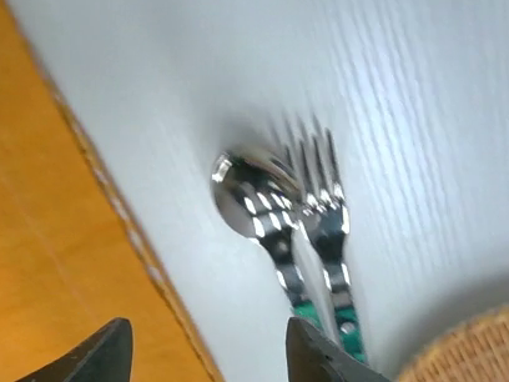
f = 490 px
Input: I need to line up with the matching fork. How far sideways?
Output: Right by 1.9 inches.
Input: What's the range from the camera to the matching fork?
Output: 9.3 inches.
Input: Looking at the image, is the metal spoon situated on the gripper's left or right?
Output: Right.
